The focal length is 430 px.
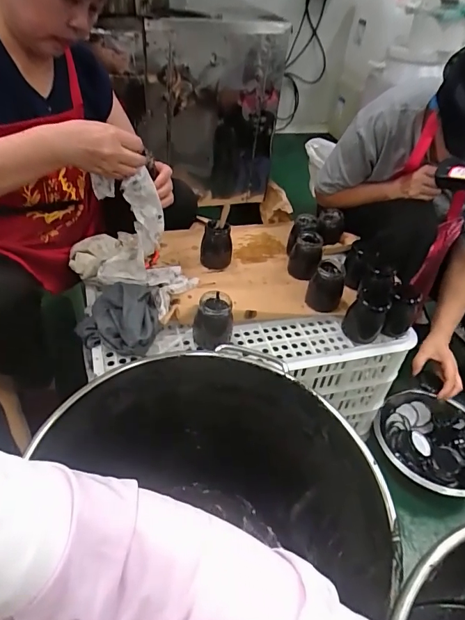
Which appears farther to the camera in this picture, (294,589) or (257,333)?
(257,333)

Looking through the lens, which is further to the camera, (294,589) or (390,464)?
(390,464)

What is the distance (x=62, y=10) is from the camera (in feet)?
2.041

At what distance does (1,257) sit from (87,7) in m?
0.441

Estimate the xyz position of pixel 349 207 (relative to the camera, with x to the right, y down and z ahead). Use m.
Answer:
(0.280, -0.248, 1.033)

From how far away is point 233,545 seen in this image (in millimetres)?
285

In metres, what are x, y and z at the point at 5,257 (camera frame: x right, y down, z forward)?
(-0.397, -0.093, 0.739)

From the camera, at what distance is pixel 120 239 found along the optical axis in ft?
2.819

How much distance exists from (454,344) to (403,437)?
0.448 m

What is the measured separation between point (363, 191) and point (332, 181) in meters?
0.073

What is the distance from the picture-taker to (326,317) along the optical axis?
0.828m

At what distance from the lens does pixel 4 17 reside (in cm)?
64.7

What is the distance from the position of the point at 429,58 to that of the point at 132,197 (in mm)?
1601

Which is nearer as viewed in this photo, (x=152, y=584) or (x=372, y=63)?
(x=152, y=584)

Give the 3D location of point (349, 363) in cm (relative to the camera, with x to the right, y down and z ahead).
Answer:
(21.7, 9.9, 80.5)

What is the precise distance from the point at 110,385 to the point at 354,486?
0.358 meters

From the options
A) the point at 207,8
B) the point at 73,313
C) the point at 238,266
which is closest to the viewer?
the point at 238,266

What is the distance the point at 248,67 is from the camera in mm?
1218

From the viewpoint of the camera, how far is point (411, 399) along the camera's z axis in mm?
1049

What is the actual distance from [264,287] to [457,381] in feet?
1.443

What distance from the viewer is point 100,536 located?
0.246 meters

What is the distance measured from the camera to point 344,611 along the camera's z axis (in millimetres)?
270

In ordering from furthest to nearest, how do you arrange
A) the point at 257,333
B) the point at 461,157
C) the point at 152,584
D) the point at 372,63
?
the point at 372,63 > the point at 257,333 > the point at 461,157 > the point at 152,584
